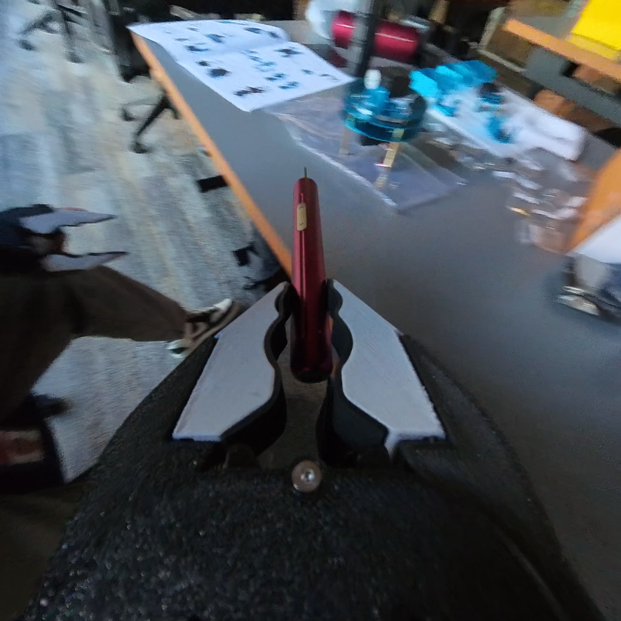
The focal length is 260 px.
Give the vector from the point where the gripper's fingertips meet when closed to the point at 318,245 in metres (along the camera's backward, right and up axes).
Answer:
(-0.005, 0.005, 0.024)

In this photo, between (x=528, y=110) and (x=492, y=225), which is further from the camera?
(x=528, y=110)

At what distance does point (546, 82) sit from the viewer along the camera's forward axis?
3.424ft

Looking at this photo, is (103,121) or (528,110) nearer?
(528,110)

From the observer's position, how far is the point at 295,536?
0.144 ft

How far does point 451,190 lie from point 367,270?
0.730 ft

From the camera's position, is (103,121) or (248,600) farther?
(103,121)

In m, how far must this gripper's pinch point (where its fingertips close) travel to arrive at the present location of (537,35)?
1.57

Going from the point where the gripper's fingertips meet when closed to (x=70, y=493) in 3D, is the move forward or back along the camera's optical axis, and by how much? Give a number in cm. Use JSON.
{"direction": "forward", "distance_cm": 20.4}

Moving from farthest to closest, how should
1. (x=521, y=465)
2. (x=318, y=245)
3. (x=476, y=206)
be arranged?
(x=476, y=206) > (x=521, y=465) > (x=318, y=245)

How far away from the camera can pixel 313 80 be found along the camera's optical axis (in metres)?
0.54

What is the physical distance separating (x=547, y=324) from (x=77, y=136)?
2.35 metres

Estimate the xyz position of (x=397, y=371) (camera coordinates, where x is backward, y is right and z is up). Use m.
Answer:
(-0.080, 0.027, -0.019)

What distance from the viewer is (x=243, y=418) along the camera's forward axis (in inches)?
2.62

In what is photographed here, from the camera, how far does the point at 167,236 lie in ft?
4.12

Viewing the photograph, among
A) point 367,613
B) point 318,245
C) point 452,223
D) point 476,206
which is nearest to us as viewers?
point 367,613

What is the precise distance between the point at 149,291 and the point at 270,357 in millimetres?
843

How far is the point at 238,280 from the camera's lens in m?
1.18

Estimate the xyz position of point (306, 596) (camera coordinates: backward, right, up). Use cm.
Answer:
(-3.8, -0.1, -4.2)

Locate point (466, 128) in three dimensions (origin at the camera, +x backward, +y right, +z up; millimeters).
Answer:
(-498, 298, 347)

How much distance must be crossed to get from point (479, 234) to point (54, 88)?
2836 mm

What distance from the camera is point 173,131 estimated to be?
1698mm

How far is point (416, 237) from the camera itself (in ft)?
1.09

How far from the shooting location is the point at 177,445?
0.200 ft

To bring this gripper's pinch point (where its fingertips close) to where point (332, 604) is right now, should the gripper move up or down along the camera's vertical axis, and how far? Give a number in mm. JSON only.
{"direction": "down", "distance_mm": 57}

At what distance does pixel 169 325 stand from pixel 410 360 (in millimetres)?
884

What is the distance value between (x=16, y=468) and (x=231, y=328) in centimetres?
58.2
